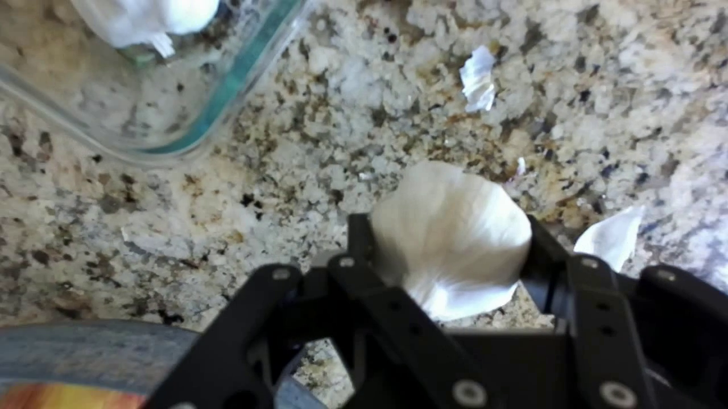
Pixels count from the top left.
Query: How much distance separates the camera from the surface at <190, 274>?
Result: About 23.5 centimeters.
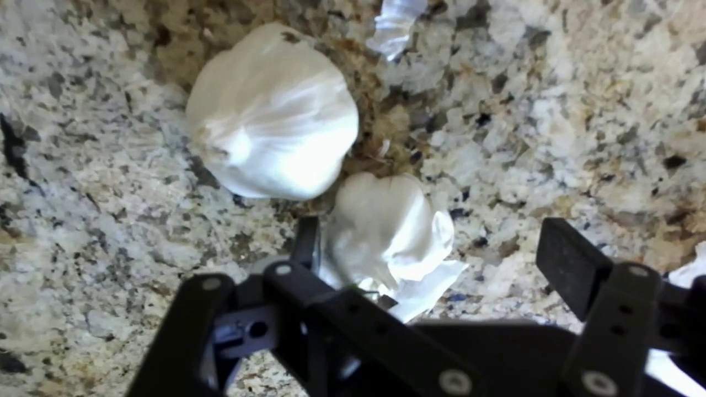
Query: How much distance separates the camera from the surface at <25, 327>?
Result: About 20.7 centimeters.
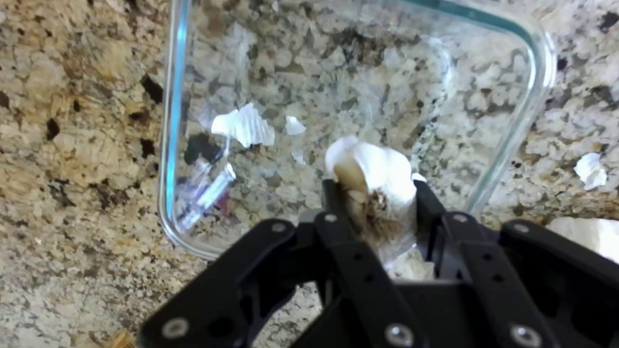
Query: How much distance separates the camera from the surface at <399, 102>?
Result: About 21.9 centimeters.
